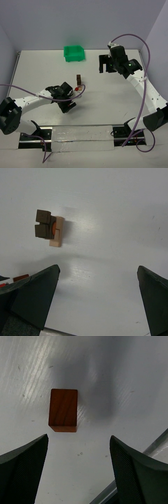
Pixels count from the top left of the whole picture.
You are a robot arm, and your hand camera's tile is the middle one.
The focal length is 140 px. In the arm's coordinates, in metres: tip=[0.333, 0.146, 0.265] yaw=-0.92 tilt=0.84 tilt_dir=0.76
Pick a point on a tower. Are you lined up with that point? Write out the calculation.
Tower: at (43, 230)
Going straight down, the gripper lands at: (113, 254)
Gap right in the image ≈ -0.161 m
Gap up in the image ≈ 0.061 m
Image right, in the arm's axes = (cos(yaw), sin(yaw)) = (cos(-0.92), sin(-0.92)) = (0.606, -0.796)
Image up, in the arm's axes = (-sin(yaw), cos(yaw)) = (0.796, 0.606)
Move = gap right · image right + gap up · image up = -0.161 · (0.606, -0.796) + 0.061 · (0.796, 0.606) = (-0.049, 0.165) m
Target = tip + move = (0.333, 0.146) + (-0.049, 0.165) = (0.284, 0.311) m
Length of the move = √((-0.049)² + 0.165²) = 0.172 m
Lined up (within 0.02 m)? 0.172 ≥ 0.02, so no
